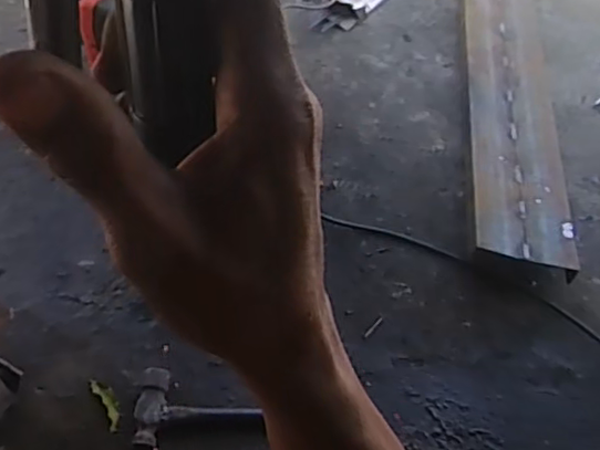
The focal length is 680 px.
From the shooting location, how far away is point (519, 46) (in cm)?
133.1

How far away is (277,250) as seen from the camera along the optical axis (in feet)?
0.71

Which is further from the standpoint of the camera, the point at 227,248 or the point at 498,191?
the point at 498,191

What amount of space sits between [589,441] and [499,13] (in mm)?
894

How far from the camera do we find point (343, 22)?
1376 millimetres

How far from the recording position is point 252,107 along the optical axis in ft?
0.68

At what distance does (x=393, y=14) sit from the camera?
58.65 inches

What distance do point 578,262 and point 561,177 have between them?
0.17 m

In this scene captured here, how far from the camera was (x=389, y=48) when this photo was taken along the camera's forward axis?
4.460ft

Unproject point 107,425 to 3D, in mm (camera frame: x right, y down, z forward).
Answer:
(-249, 260, 869)

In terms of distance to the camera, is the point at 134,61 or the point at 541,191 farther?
the point at 541,191

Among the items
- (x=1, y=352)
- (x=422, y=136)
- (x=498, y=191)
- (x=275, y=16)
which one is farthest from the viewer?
(x=422, y=136)

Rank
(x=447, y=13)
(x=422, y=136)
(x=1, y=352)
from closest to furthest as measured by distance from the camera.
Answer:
(x=1, y=352), (x=422, y=136), (x=447, y=13)

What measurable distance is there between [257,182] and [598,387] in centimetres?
81.1

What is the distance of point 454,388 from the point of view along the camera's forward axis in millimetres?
901

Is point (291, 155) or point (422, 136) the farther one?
point (422, 136)

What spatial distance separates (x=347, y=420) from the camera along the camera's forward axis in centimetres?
26.6

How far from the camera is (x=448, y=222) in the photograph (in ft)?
3.47

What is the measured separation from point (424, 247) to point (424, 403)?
25.0 centimetres

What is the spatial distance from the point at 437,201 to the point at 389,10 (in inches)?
23.32

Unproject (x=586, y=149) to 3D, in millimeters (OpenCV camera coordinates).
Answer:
(481, -125, 1172)

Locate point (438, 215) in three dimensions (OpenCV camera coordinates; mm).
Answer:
(216, -15, 1076)

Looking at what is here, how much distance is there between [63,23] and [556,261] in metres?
0.89
